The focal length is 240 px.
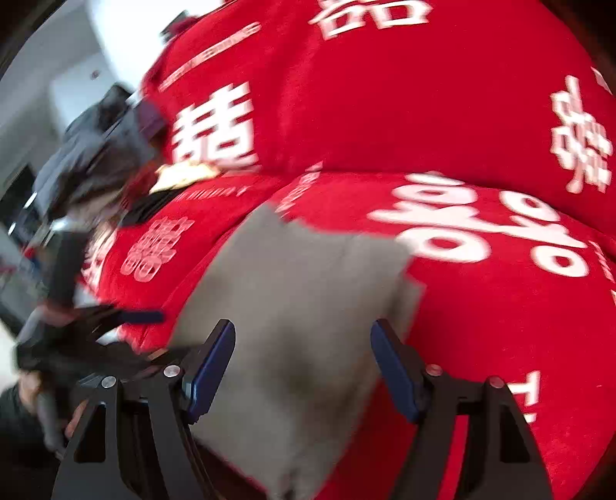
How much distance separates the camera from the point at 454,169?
333 mm

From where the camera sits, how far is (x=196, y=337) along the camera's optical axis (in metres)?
0.20

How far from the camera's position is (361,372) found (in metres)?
0.15

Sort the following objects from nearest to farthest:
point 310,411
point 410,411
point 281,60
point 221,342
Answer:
1. point 410,411
2. point 221,342
3. point 310,411
4. point 281,60

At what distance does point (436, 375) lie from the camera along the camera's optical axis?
2.70 inches

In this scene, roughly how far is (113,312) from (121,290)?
0.33 metres

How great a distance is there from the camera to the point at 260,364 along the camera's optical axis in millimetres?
167

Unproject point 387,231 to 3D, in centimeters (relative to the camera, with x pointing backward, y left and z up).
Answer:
(-29.7, -10.9, 3.9)

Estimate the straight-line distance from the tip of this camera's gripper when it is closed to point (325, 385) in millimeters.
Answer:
53

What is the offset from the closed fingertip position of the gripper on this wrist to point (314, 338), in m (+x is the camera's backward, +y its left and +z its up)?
(-0.042, -0.007, -0.021)

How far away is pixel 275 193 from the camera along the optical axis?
1.725 ft

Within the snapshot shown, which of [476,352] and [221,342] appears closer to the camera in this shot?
[221,342]

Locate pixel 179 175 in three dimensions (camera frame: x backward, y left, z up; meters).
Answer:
(-0.666, 0.406, 0.281)

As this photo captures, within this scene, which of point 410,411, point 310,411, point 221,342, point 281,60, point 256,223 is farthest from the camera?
point 281,60

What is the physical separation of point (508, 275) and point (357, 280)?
18.3 centimetres

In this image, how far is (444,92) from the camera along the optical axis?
25.6cm

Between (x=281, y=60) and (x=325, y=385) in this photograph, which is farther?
(x=281, y=60)

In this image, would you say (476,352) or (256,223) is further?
(256,223)

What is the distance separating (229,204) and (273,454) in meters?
0.50

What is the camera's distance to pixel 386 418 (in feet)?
0.49

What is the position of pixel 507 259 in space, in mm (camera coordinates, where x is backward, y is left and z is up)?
(-208, -245, 3)

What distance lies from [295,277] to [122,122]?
87.8 cm

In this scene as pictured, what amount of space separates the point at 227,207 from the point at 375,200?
0.33 meters

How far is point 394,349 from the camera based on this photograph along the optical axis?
87 millimetres

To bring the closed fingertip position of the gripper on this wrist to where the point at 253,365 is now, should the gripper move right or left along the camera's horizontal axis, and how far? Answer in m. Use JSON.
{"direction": "left", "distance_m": 0.040}

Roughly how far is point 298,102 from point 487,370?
536 millimetres

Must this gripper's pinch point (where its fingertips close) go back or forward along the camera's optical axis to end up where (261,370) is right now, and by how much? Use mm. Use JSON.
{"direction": "forward", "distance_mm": 35}
